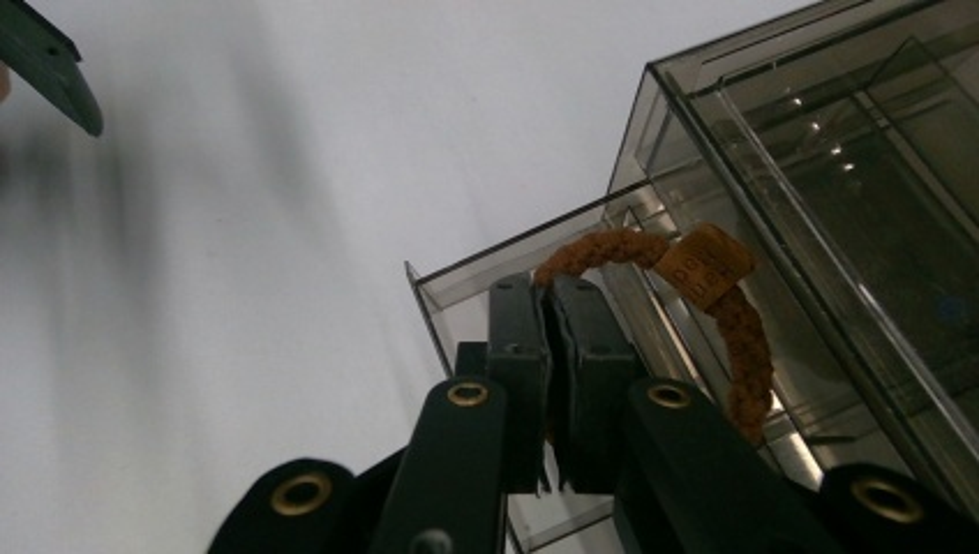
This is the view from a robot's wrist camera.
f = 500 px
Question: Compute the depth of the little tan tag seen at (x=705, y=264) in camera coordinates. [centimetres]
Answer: 8.6 cm

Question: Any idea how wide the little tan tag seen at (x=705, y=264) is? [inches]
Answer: 0.5 in

